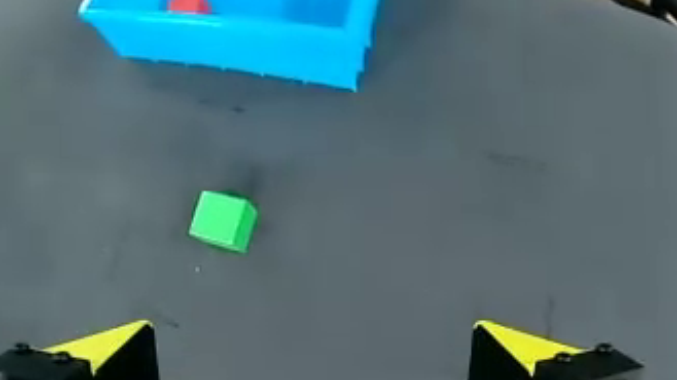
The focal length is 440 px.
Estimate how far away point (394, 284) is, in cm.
26.2
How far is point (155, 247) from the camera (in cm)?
28.7
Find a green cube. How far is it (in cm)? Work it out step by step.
Location: (225, 220)
Opposite edges: (215, 245), (231, 196)
Apparent size = √((231 − 215)² + (245 − 196)²) = 52 px
Real size ≈ 3.1 cm
Depth = focal length × real size ÷ apparent size = 440 × 3.1 ÷ 52 = 26.2 cm
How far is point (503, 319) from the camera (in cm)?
24.6
